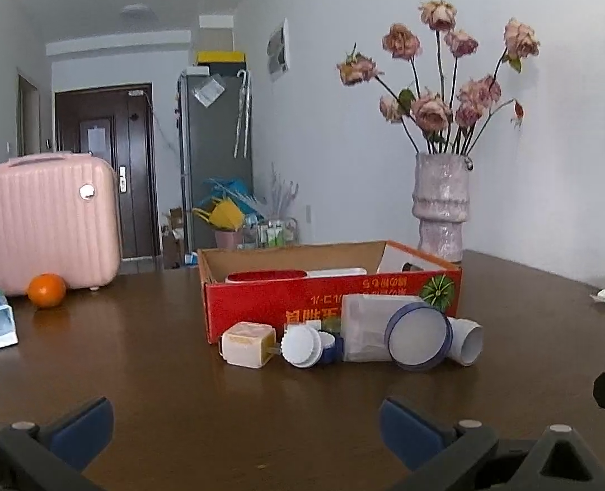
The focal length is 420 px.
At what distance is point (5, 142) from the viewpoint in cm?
259.8

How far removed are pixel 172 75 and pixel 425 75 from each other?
4156mm

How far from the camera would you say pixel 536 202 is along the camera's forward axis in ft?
2.87

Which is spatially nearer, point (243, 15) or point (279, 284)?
point (279, 284)

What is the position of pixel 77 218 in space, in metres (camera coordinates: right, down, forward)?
(-0.374, -0.053, 0.632)

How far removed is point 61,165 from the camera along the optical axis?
1.992 feet

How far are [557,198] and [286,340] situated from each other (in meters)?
0.75

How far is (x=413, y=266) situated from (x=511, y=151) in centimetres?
52.7

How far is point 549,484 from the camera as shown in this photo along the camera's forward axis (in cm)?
6.0

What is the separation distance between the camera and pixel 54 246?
0.62 m

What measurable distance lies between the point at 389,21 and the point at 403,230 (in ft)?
2.52

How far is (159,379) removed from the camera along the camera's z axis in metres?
0.36

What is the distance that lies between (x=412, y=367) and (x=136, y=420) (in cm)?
25.9

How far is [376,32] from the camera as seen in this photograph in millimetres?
1445

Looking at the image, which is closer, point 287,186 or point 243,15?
point 287,186

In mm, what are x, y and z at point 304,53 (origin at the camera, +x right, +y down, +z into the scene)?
(38, -1051, 2126)

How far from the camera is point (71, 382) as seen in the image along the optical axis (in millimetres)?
346

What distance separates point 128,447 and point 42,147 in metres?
4.48

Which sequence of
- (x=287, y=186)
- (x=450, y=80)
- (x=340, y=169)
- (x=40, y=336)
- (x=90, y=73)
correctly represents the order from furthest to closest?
(x=90, y=73) → (x=287, y=186) → (x=340, y=169) → (x=450, y=80) → (x=40, y=336)

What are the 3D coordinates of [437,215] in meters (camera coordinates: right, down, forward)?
(0.296, -0.071, 0.881)

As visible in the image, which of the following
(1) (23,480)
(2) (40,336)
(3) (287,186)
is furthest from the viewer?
(3) (287,186)

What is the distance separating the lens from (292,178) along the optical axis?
8.242 ft

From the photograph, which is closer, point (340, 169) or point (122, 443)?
point (122, 443)
